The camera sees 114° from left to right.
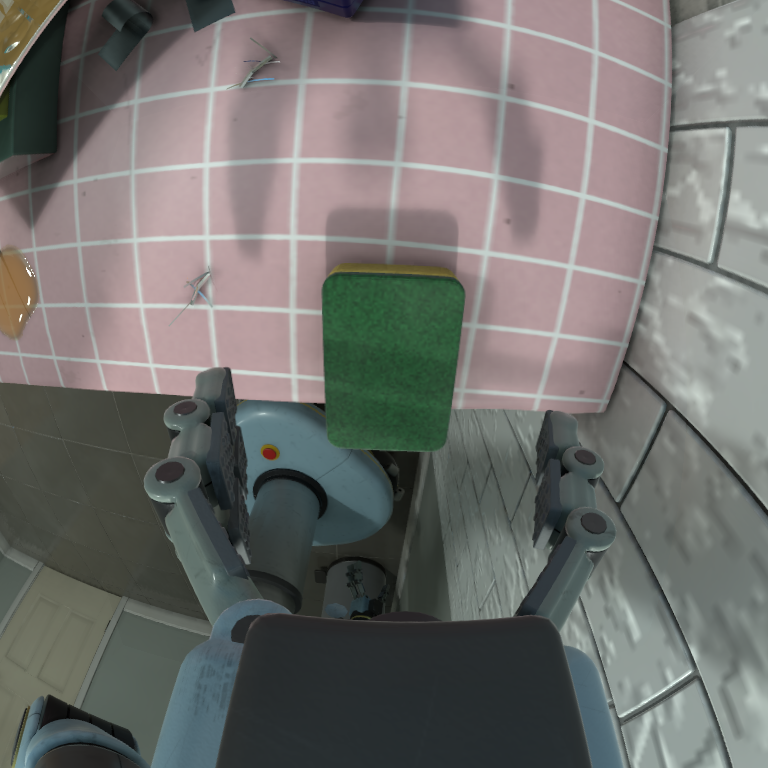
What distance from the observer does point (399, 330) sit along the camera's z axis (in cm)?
17.5

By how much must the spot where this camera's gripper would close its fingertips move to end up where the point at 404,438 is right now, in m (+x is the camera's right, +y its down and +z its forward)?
(0.008, 0.013, 0.058)

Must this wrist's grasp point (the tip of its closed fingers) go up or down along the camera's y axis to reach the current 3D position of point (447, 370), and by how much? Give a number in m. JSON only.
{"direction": "up", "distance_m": 0.022}

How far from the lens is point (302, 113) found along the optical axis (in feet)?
0.510

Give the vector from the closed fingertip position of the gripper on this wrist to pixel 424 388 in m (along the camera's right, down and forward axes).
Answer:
(0.017, -0.013, 0.044)

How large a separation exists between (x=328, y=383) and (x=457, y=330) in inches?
2.65

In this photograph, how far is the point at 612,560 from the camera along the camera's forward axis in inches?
7.78

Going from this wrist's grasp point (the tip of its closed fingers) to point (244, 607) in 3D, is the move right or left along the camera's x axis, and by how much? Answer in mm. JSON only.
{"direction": "left", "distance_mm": 26}

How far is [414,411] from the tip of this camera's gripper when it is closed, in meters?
0.052

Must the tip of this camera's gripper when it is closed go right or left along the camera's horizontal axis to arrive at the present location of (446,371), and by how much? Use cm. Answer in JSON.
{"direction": "right", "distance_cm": 2.7}

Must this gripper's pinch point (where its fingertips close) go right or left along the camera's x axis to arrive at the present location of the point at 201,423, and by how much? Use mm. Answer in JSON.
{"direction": "left", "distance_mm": 55}

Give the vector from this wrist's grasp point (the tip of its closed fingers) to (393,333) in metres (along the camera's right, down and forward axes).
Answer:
(0.002, -0.039, 0.031)

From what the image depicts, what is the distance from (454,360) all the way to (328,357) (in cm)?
6.0

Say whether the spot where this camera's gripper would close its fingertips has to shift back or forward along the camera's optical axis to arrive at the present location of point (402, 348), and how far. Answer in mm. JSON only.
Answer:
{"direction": "forward", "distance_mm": 34}

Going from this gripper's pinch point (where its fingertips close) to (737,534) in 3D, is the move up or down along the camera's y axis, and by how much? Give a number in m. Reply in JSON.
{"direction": "down", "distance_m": 0.049}

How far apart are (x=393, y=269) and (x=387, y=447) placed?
0.306ft

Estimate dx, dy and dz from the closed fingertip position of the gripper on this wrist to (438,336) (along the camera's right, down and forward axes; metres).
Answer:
(0.023, -0.037, 0.031)

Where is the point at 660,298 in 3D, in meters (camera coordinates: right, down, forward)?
(0.158, -0.049, 0.178)

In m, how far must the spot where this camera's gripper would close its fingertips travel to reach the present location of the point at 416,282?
0.064

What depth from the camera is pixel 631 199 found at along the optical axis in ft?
0.550
